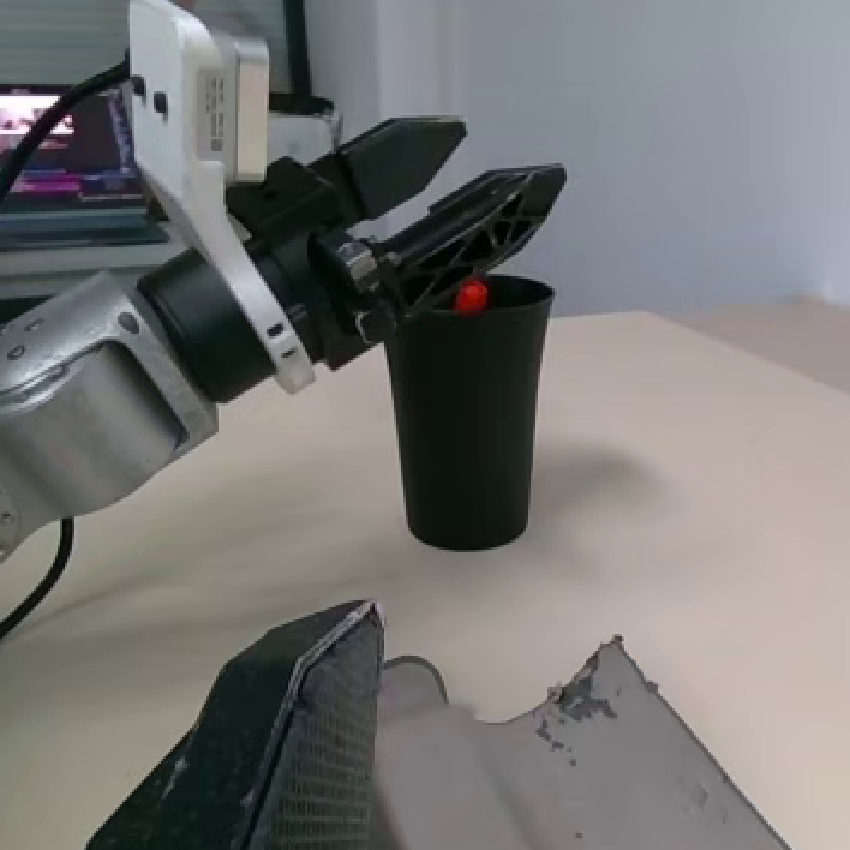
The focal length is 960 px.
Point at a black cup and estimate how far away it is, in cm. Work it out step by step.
Location: (435, 375)
Edge pixels: (395, 403), (533, 419)
Apparent size = √((533 - 395)² + (419 - 403)²) = 139 px
Actual size ≈ 6.2 cm
Distance from the camera = focal length × actual size / apparent size = 960 × 6.2 / 139 = 42.8 cm
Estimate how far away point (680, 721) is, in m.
0.301
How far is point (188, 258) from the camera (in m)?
0.304
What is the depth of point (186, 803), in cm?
6.6
